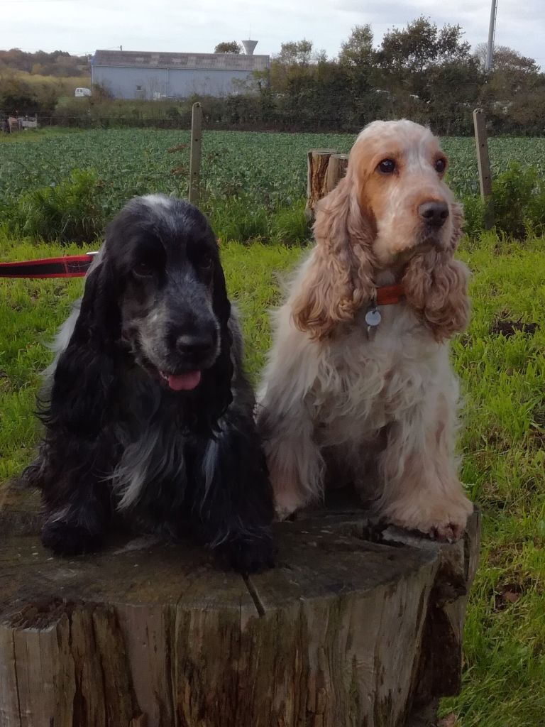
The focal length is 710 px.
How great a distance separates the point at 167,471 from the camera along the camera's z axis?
2303mm

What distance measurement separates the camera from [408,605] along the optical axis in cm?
217

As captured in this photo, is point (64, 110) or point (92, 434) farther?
point (64, 110)

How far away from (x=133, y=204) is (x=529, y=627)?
2.45 m

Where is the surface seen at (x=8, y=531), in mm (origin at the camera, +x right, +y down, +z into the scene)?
(-893, 568, 2391)

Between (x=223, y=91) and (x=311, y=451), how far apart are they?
44699mm

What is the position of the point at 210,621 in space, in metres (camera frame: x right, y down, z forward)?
(-0.17, 0.69, 1.90)

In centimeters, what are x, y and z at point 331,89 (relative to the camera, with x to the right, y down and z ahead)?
(241, -1124, 2902)

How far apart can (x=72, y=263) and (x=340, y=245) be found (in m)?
1.06

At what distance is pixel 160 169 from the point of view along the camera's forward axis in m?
14.0

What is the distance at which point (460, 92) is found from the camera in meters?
24.6

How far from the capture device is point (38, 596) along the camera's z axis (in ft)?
6.40

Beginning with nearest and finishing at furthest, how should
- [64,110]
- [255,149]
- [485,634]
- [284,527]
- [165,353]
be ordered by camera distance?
[165,353]
[284,527]
[485,634]
[255,149]
[64,110]

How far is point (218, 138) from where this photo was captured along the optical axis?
28.7 meters

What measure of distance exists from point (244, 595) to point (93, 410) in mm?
723

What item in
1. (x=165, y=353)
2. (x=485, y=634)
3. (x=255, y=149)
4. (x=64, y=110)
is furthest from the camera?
(x=64, y=110)

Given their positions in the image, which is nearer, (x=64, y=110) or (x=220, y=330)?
(x=220, y=330)

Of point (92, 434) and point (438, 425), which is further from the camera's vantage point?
point (438, 425)

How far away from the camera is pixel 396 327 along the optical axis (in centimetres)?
254

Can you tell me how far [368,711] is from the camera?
2.22 metres

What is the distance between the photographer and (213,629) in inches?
75.2

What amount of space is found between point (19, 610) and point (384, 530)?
1.23m

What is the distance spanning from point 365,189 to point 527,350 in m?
3.14
